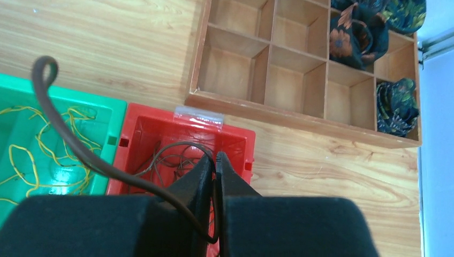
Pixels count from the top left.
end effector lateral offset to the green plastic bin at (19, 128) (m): left by 0.202
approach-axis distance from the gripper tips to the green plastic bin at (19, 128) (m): 0.066
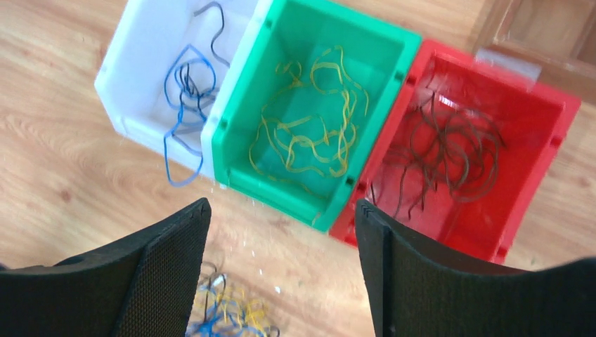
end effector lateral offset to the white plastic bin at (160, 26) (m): left by 0.130
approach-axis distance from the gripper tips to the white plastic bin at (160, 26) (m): 0.221
